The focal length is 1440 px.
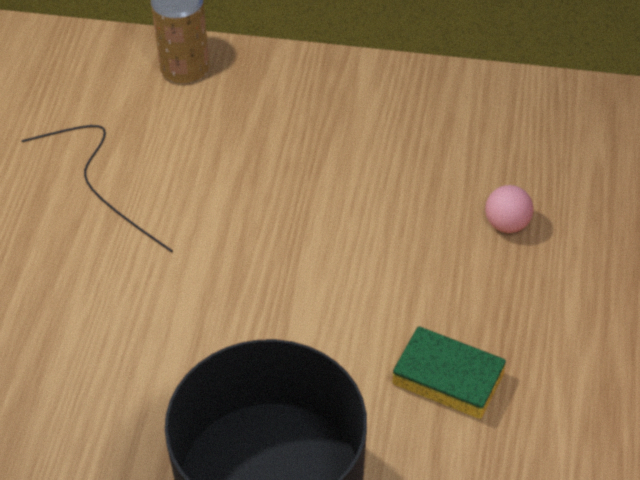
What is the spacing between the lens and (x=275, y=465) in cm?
151.3

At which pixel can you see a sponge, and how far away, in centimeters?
(449, 372), 155.9 centimeters

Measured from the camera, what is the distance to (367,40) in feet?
9.440

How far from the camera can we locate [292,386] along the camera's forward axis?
1.534 meters

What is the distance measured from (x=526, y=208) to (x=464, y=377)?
24.2cm

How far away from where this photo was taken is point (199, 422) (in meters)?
1.523

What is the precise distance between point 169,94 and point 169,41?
7.9 centimetres

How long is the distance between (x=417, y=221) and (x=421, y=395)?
253mm

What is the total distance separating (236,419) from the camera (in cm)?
155.0

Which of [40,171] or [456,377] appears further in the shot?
[40,171]

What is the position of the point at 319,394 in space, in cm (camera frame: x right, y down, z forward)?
(-0.1, 16.4, 152.3)

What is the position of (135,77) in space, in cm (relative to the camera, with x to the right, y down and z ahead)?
(-24.4, -21.5, 190.1)

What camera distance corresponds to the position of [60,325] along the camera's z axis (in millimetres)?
1639

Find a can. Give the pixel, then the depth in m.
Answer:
[181, 39], 1.827 m

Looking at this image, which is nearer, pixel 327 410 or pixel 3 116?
pixel 327 410

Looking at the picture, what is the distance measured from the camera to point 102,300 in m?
1.662

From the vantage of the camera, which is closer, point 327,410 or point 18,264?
point 327,410

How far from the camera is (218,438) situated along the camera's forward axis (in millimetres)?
1535

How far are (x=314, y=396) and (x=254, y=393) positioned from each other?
66mm
